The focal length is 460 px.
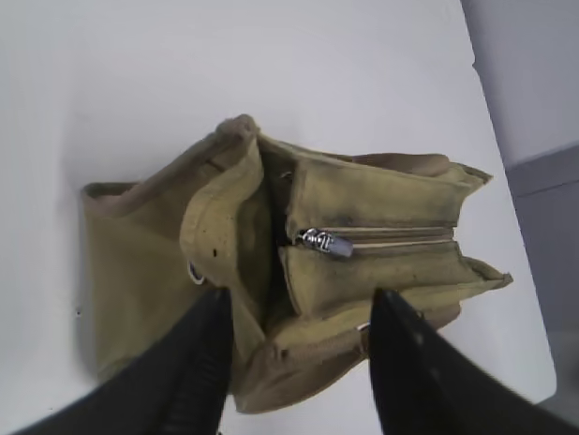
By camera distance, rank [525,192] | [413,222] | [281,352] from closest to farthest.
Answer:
[281,352] < [413,222] < [525,192]

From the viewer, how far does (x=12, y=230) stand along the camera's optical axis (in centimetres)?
30.6

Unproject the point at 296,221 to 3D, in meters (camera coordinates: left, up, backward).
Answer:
(-0.003, -0.002, -0.205)

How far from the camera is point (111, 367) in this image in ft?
0.938

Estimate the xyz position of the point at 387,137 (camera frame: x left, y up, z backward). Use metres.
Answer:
(-0.124, 0.102, -0.582)

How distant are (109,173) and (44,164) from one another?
43mm

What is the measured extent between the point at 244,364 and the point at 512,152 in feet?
2.492

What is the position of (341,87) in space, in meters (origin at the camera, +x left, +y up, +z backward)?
(-0.063, 0.156, -0.550)

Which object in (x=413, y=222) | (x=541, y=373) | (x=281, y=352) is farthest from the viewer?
(x=541, y=373)

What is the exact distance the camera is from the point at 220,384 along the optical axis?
0.347 feet

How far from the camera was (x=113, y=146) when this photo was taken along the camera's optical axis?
360 millimetres

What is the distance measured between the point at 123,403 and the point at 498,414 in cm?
5.5

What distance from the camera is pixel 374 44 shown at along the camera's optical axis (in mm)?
615

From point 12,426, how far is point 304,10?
1.600ft

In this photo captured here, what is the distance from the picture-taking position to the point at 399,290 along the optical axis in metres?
0.264

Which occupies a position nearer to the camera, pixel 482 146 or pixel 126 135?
pixel 126 135

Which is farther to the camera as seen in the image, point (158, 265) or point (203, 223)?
point (158, 265)

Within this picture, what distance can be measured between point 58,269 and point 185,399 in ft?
0.914

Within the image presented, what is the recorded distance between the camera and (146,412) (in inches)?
2.65

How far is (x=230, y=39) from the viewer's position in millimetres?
459

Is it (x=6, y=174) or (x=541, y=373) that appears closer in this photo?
(x=6, y=174)

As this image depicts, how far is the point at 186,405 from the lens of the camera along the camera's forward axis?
0.077m

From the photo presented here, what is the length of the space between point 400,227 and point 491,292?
0.440 metres
